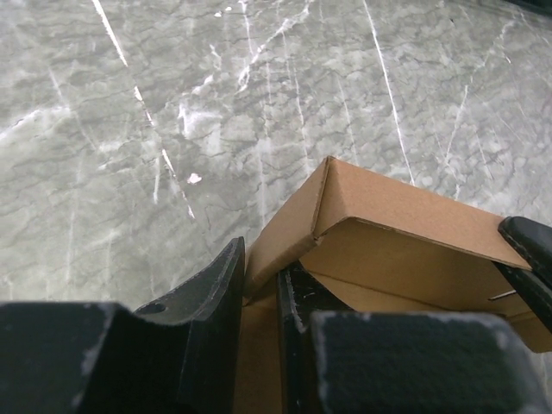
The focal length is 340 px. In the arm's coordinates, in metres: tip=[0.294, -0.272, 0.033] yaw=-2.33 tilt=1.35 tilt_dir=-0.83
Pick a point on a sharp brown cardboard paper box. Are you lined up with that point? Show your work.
Sharp brown cardboard paper box: pixel (424, 232)
Going straight down, the gripper lands at: (261, 249)
Error right in the image ≈ 0.021 m
Error up in the image ≈ -0.017 m (as if seen from straight overhead; perspective puts the point's pixel above the landing spot)
Image right, in the arm's axes = (cos(yaw), sin(yaw)) = (cos(-2.33), sin(-2.33)) = (-0.688, -0.725)
Image up, in the arm's axes = (-sin(yaw), cos(yaw)) = (0.725, -0.688)
Move = error right * image right + error up * image up = 0.021 * (-0.688, -0.725) + (-0.017) * (0.725, -0.688) = (-0.027, -0.004) m
New position = tip + move = (0.294, -0.272) + (-0.027, -0.004) = (0.267, -0.276) m
Distance to move = sqrt((-0.027)^2 + (-0.004)^2) = 0.027 m
Lined up (within 0.02 m)? 0.027 >= 0.02, so no
